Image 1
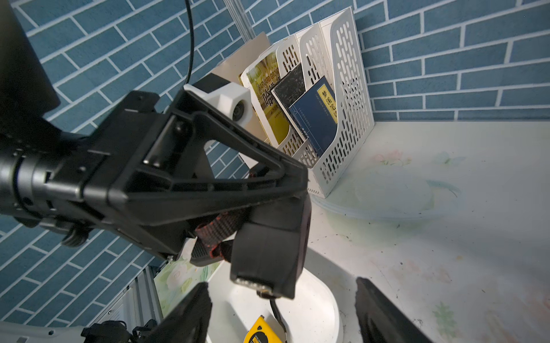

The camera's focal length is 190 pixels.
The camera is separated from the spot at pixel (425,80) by eighteen inches.
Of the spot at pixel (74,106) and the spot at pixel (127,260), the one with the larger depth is the spot at pixel (127,260).
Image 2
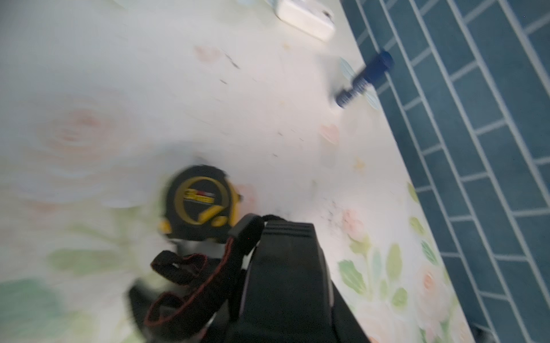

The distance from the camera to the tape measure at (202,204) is six inches.
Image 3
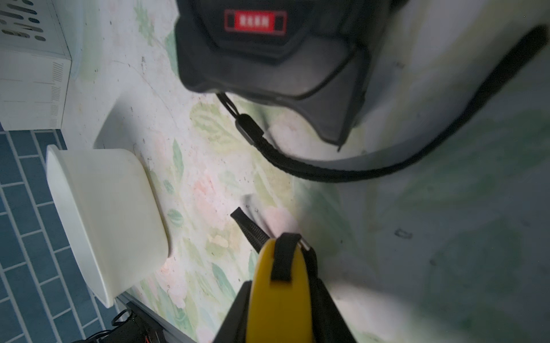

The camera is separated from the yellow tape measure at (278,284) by three inches.
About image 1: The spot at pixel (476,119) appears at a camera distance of seventeen inches.
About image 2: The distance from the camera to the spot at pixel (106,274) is six inches.
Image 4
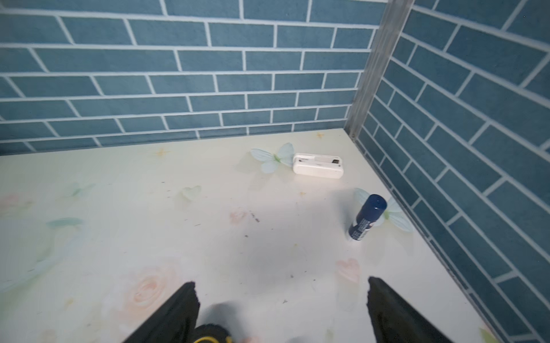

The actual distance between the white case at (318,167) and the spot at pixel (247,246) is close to eight inches.
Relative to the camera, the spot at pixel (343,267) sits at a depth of twelve inches.
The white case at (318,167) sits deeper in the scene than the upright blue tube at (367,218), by five inches.
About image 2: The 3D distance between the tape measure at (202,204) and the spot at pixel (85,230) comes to four inches.
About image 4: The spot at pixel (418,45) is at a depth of fifteen inches.
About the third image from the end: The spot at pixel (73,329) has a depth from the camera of five inches.
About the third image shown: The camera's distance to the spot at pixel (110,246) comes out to seven inches.
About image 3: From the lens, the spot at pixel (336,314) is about three inches away.
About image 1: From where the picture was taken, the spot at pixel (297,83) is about nineteen inches away.
